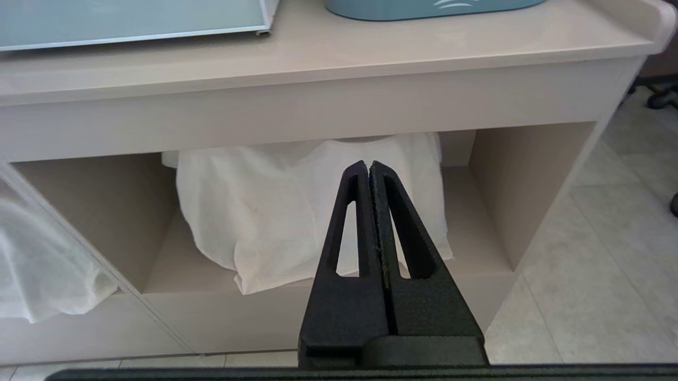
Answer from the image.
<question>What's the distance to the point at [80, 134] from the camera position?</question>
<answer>Approximately 444 mm.</answer>
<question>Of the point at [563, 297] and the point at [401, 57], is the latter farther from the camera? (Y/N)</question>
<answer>N</answer>
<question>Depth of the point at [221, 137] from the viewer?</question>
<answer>456 mm, roughly.</answer>
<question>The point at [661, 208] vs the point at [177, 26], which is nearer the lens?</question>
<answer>The point at [177, 26] is the nearer one.</answer>
